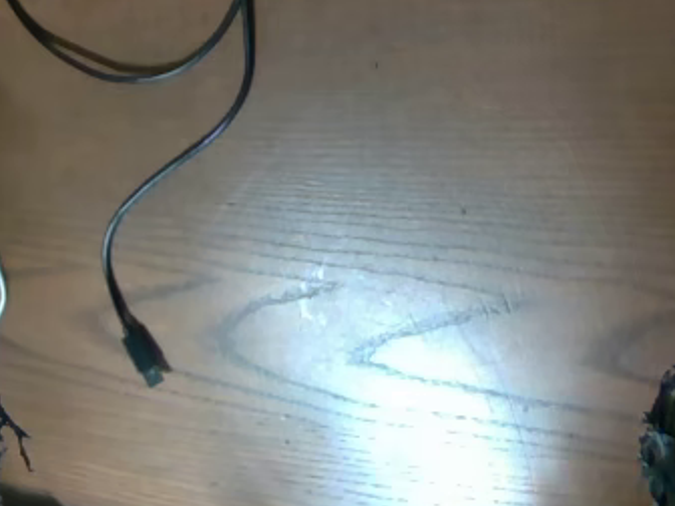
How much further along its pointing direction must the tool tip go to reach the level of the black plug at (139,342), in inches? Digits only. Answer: 11.5
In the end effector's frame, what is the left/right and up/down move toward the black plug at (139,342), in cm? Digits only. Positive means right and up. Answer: (-11.5, -19.6)
